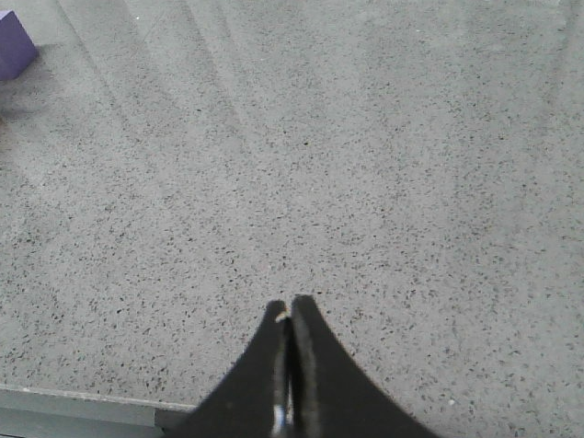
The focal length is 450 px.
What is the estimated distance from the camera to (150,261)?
0.320m

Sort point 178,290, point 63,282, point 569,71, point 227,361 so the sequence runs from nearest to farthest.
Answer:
1. point 227,361
2. point 178,290
3. point 63,282
4. point 569,71

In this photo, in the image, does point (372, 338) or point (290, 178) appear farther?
point (290, 178)

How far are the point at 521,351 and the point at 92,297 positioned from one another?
0.262m

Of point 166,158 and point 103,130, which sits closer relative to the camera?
point 166,158

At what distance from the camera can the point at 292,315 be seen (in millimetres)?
104

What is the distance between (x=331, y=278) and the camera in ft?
0.933

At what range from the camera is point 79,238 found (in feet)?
1.143

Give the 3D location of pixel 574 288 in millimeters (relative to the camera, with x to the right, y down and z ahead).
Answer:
(155, 38, 253)

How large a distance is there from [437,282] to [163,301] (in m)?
0.172

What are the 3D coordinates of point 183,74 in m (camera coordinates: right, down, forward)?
(-0.118, -0.157, 0.488)

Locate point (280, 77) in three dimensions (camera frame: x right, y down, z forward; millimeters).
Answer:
(-12, -141, 450)

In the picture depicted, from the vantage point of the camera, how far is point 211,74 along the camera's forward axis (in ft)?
1.572

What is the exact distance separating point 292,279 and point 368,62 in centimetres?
25.5

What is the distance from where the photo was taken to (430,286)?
10.56 inches

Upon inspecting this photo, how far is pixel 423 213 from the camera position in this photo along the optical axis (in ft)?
1.000

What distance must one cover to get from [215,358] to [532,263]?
0.627 ft

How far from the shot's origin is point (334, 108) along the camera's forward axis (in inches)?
15.80

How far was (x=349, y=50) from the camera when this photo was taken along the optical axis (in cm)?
46.1

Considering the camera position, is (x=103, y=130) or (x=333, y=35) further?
(x=333, y=35)

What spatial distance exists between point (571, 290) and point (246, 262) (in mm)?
191

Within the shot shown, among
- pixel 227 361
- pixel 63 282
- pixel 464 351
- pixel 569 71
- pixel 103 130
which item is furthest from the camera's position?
pixel 103 130

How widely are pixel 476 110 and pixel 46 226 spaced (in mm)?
357
